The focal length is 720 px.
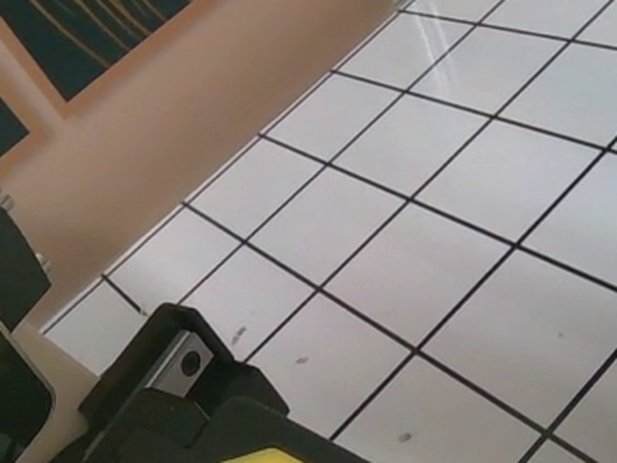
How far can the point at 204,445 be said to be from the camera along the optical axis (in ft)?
0.434

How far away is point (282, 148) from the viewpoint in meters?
0.669

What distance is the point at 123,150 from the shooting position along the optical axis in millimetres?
699

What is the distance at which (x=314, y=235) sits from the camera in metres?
0.567

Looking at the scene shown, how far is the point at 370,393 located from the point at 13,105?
1.342 ft

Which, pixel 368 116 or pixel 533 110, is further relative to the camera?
pixel 368 116

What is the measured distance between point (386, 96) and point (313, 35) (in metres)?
0.174

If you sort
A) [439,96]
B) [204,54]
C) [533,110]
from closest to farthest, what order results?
[533,110] < [439,96] < [204,54]

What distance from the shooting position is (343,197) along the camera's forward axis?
585 mm

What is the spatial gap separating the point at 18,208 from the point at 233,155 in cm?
20.6

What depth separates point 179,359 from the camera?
0.161m

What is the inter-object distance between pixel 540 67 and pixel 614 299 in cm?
24.9

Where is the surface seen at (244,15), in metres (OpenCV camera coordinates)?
(-0.065, -0.216, 0.738)

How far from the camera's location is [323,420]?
44.1 centimetres

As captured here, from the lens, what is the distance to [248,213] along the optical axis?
2.041 ft

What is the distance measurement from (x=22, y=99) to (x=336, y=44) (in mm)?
350

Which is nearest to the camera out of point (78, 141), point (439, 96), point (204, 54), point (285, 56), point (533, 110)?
point (533, 110)

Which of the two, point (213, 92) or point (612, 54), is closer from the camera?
point (612, 54)

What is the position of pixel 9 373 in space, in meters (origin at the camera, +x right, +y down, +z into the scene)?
(-0.047, 0.022, 0.109)

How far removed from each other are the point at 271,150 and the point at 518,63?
22.7cm

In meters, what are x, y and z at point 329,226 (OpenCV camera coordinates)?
(0.016, -0.003, 0.567)

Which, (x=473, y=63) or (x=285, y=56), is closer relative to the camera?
(x=473, y=63)

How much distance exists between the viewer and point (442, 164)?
0.565 metres
